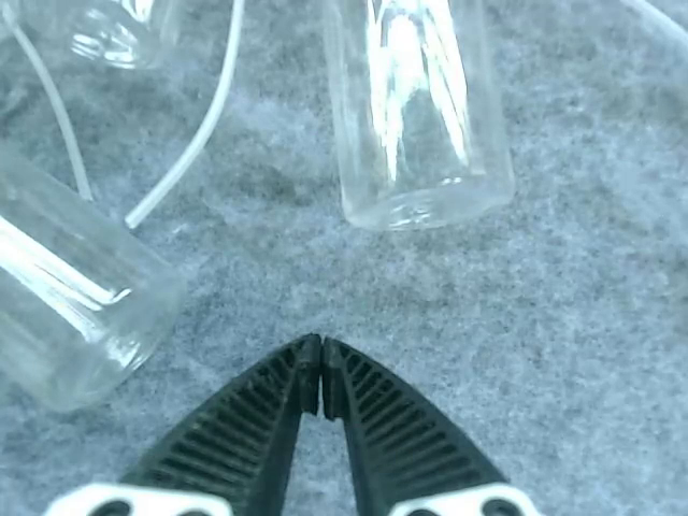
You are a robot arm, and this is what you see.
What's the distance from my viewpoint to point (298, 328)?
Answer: about 0.135m
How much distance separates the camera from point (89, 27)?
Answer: about 0.151m
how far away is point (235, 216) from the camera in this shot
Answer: about 0.141m
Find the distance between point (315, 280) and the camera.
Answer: about 0.137m
